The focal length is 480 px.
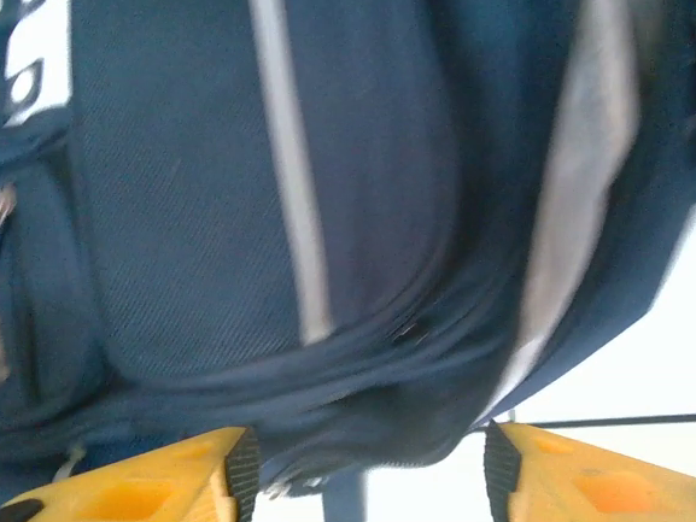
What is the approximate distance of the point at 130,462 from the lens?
0.245 feet

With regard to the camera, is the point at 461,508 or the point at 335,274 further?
the point at 461,508

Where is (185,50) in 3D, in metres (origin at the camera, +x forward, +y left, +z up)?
(0.193, 0.065, 0.084)

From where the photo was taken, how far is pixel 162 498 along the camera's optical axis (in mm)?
69

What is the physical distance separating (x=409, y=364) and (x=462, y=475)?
8.7 centimetres

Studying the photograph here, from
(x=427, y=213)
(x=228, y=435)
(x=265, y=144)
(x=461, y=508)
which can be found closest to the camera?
(x=228, y=435)

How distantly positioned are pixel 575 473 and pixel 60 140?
0.247 meters

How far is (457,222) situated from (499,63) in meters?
0.047

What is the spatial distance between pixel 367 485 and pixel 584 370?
114 millimetres

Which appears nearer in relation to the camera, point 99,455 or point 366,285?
point 366,285

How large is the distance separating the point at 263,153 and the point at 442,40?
0.070m

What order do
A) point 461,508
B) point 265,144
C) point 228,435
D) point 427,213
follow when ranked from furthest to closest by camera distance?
point 461,508
point 265,144
point 427,213
point 228,435

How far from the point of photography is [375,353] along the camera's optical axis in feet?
0.505

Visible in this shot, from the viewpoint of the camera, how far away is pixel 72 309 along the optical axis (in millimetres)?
213

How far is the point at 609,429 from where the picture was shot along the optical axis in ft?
0.607

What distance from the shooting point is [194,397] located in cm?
18.7

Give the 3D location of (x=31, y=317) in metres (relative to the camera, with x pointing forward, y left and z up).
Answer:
(0.223, 0.147, -0.026)

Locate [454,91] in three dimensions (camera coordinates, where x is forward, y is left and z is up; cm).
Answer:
(14.0, -3.1, 5.0)

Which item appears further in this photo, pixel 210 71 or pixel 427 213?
pixel 210 71

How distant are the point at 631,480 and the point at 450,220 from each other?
0.280 feet

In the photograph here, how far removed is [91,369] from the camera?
0.682 feet

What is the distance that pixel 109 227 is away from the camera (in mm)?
197

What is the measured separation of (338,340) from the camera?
0.152m
